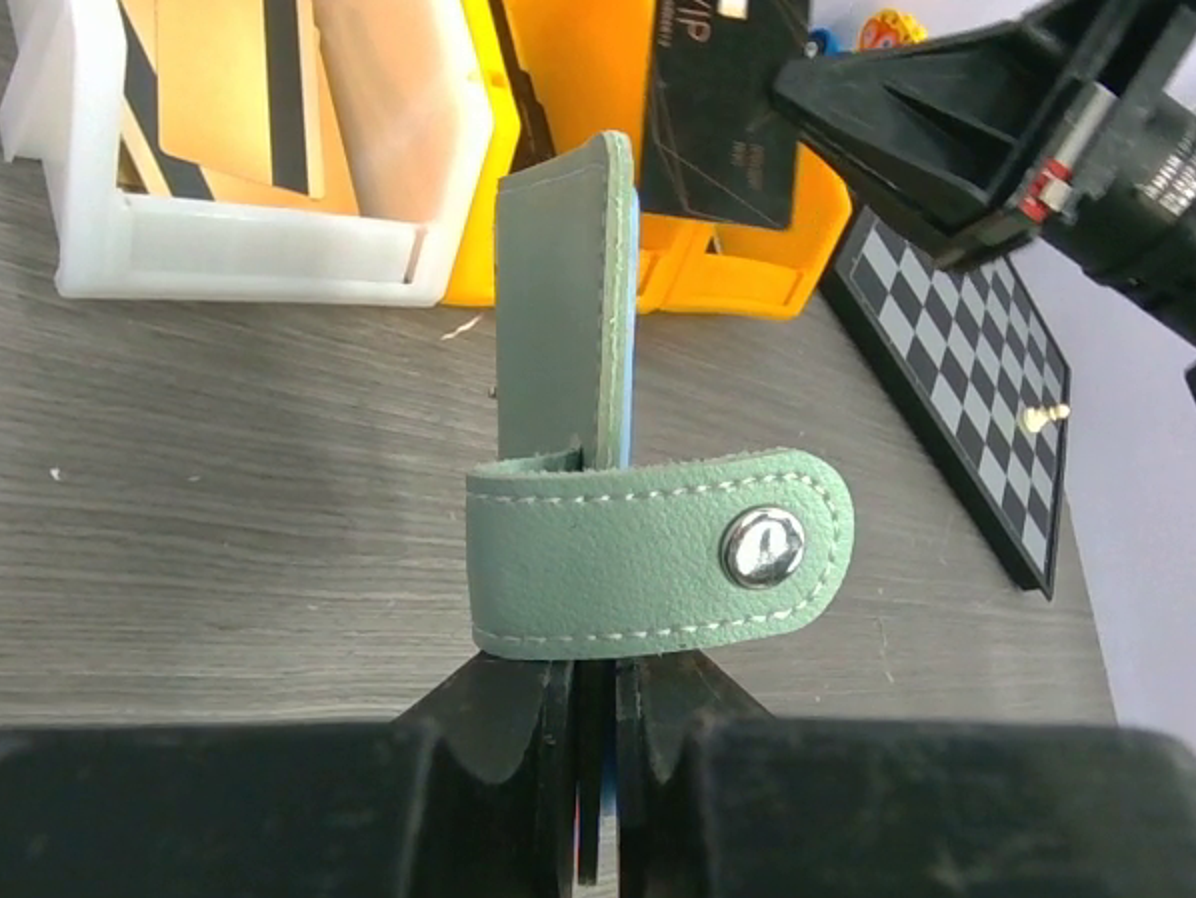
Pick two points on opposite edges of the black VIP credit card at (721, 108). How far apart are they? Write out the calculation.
Physical size ≈ 4.4 cm
Edge pixels: (646, 101), (775, 113)
Apparent size = sqrt((775 - 646)^2 + (113 - 101)^2) = 130 px
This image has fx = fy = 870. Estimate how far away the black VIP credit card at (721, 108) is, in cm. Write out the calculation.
Depth = focal length * physical size / apparent size = 870 * 4.4 / 130 = 29.4 cm
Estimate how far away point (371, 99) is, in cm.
31.1
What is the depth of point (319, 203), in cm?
29.6
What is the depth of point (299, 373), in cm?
29.3
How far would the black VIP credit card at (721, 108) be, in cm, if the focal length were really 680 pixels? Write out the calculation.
Depth = focal length * physical size / apparent size = 680 * 4.4 / 130 = 23.0 cm
